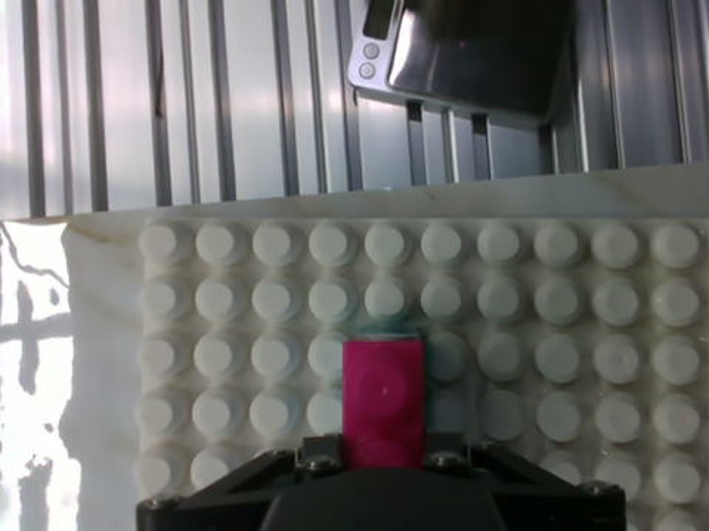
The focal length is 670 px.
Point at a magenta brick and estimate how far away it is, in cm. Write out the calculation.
Location: (381, 362)
Edge pixels: (343, 403), (423, 403)
Size in pixels = 423 - 343 = 80 px
Real size ≈ 2.8 cm
Distance = focal length · real size / size in pixels = 670 · 2.8 / 80 = 23.4 cm
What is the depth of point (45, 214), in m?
0.421
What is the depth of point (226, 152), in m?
0.421
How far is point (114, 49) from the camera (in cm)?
42.6
